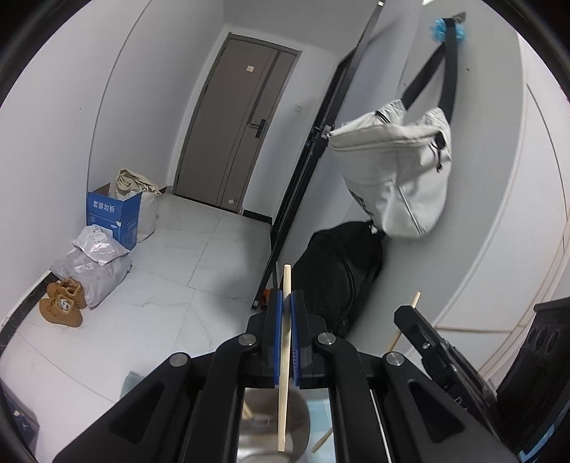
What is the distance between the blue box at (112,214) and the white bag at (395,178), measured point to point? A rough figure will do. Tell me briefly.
Estimated: 128cm.
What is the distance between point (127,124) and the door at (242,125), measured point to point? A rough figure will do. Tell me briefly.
Estimated: 131cm.
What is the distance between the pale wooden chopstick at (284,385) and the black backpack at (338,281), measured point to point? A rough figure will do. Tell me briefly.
Estimated: 36cm.
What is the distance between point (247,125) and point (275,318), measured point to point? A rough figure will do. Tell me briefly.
Estimated: 240cm.
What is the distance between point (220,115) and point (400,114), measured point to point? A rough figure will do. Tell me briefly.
Estimated: 214cm.
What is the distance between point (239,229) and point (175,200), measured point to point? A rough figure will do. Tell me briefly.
Estimated: 83cm.
